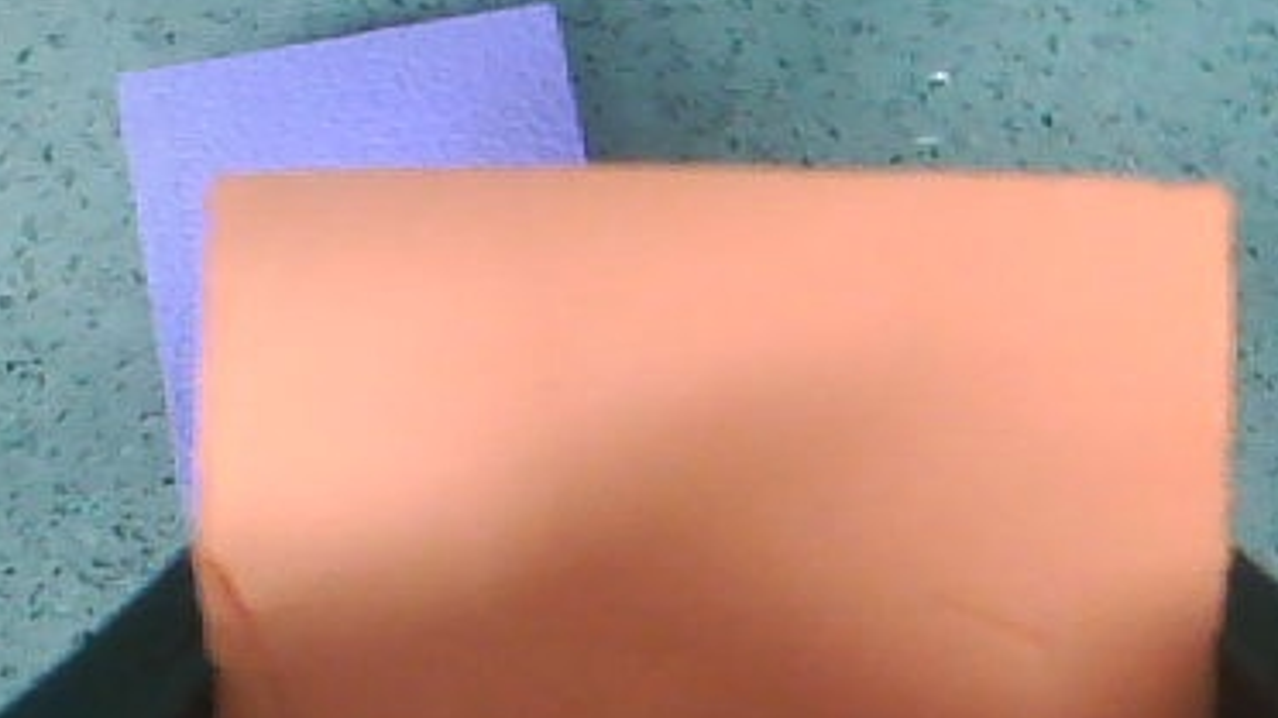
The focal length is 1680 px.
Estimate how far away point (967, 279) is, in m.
0.10
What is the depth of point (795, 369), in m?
0.10
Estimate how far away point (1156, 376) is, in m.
0.10
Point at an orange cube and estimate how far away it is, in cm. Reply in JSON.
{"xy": [716, 561], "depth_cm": 9.8}
